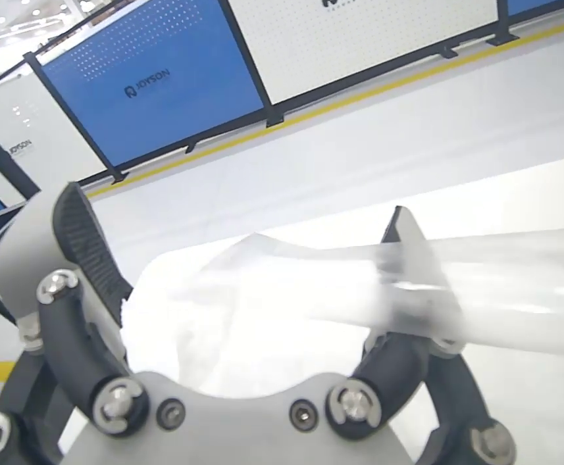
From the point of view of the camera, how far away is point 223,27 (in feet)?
6.05

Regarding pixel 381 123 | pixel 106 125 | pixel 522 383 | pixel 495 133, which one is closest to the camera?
pixel 522 383

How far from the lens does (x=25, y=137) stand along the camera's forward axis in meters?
2.15

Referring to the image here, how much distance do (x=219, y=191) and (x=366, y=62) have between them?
1285mm

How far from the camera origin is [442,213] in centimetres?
29.1

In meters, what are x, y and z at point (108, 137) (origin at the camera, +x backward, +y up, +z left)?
(-2.314, 0.760, 1.394)

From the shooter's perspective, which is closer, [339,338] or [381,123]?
[339,338]

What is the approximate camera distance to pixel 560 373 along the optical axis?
0.19 meters

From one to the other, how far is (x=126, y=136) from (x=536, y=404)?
2.67 m

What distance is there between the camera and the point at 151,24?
1.80 meters

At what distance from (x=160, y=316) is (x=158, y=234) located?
147.3 cm

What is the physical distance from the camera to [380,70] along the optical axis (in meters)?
2.05

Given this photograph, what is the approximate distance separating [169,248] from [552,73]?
6.701 ft

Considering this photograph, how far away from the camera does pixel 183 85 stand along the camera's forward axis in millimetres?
2073

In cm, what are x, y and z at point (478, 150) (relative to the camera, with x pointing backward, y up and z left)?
(-132.6, 33.0, -79.0)

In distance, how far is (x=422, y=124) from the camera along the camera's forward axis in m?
1.59

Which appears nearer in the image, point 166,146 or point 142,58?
point 142,58

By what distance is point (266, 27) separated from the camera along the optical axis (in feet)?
6.10

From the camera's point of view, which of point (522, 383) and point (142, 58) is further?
point (142, 58)

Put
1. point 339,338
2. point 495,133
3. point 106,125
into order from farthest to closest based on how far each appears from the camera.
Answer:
1. point 106,125
2. point 495,133
3. point 339,338

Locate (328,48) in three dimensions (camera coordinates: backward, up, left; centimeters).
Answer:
(-195.8, 118.6, -31.2)

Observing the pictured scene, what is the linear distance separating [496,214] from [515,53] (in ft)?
6.90

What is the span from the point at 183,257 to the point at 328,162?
1375 millimetres
